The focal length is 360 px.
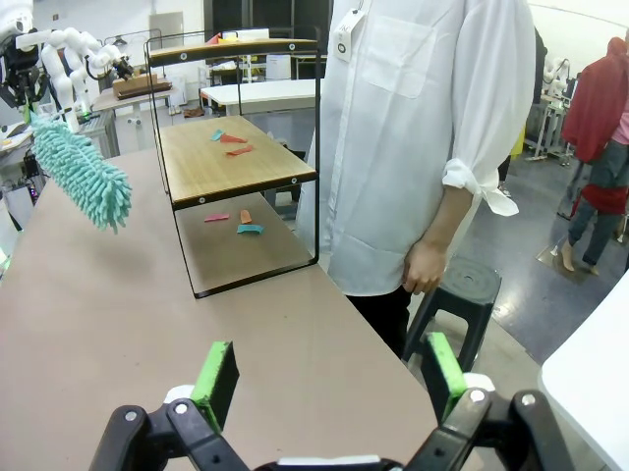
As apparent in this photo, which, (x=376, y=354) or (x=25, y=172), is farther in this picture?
(x=25, y=172)

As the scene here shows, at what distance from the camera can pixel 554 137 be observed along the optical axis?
364.1cm

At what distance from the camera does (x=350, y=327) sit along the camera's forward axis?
1.542ft

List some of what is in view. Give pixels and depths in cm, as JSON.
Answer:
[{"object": "shelf", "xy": [236, 162], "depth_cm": 52.4}, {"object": "black stool", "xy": [454, 284], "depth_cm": 123.4}]

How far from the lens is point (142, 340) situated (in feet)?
1.419

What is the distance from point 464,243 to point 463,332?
31.99 inches

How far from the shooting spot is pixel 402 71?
51.8 centimetres

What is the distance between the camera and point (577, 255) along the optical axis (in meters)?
2.008

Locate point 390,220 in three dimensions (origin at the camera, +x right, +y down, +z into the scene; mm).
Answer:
(135, -46, 628)

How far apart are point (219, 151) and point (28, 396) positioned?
0.486m

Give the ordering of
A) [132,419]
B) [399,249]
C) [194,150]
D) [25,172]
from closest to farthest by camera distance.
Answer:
[132,419]
[194,150]
[399,249]
[25,172]

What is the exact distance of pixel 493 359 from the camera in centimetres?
136.5

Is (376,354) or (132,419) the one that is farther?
(376,354)

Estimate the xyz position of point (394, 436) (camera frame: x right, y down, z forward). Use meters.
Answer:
(0.084, 0.204, 0.334)

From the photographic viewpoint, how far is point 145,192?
31.64 inches

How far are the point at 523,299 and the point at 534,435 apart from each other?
1942 mm

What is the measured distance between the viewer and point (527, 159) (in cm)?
360.9

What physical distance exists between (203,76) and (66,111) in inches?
124.14
